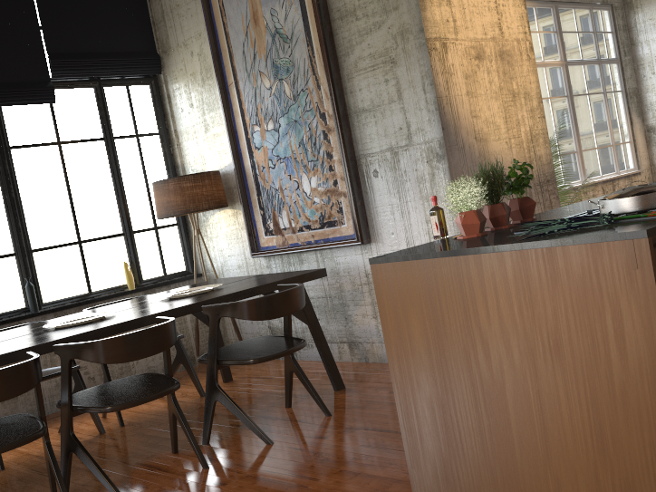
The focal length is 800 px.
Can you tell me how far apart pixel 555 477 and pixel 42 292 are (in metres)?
6.22

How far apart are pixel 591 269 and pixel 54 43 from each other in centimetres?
694

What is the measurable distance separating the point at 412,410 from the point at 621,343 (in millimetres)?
1043

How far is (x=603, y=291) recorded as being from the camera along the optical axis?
2.70 meters

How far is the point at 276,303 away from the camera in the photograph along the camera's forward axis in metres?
5.46

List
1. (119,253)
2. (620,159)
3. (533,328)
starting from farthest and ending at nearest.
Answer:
(620,159) > (119,253) > (533,328)

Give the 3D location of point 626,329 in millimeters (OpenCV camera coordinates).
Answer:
(986, 276, 2662)

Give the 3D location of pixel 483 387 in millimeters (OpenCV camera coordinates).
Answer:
(606, 552, 3139)

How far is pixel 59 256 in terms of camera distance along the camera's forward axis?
8.11m

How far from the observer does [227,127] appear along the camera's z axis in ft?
26.7

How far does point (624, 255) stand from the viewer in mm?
2621

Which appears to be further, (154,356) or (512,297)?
(154,356)

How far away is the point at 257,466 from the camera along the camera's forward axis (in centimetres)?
498

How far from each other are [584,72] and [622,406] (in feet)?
45.1

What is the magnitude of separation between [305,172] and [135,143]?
2.34 m

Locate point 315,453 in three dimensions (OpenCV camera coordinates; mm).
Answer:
(-77, 1300, 5022)

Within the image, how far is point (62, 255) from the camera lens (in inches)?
320

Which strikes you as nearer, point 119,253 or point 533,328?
point 533,328

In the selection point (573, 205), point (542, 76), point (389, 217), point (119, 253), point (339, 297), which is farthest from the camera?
point (542, 76)

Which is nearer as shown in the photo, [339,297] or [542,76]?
[339,297]

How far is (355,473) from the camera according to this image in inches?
178

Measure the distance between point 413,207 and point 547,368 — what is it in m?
3.88

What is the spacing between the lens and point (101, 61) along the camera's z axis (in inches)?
334
